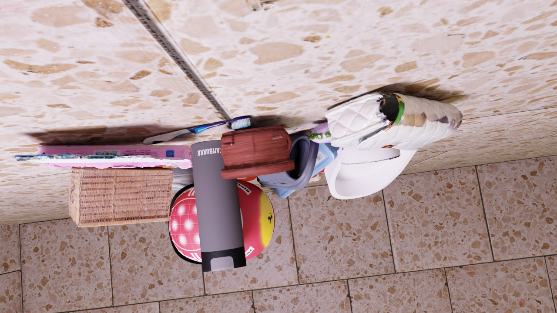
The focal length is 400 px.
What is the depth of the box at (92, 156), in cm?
60.8
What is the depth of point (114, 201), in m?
0.792
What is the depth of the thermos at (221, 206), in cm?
76.2
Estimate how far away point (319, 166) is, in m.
0.852
